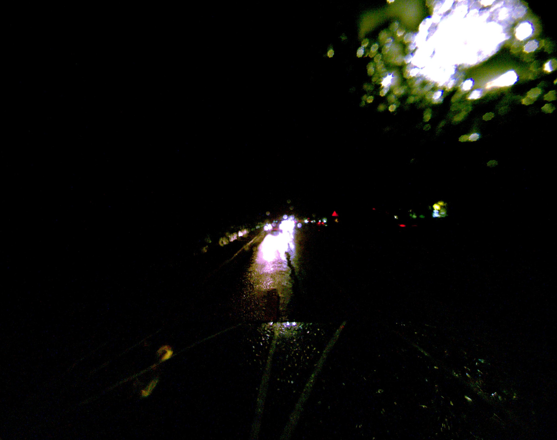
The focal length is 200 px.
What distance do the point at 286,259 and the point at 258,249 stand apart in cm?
346

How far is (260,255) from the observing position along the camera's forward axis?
9523mm

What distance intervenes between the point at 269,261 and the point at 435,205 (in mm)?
82292

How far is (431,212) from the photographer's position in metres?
63.3

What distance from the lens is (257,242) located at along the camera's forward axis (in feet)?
48.6

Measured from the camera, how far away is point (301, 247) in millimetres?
11597

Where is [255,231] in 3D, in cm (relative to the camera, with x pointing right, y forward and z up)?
(-278, 2299, -115)

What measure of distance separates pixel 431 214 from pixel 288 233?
2470 inches

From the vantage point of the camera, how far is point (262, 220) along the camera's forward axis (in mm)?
40427

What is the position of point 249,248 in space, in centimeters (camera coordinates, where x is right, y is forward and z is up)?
(-178, 1170, -158)

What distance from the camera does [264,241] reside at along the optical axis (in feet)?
49.7

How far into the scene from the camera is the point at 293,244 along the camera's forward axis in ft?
42.7

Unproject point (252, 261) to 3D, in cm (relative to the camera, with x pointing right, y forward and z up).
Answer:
(-113, 809, -164)

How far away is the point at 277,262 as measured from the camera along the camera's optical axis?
7.71 m

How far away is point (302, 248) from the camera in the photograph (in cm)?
1136
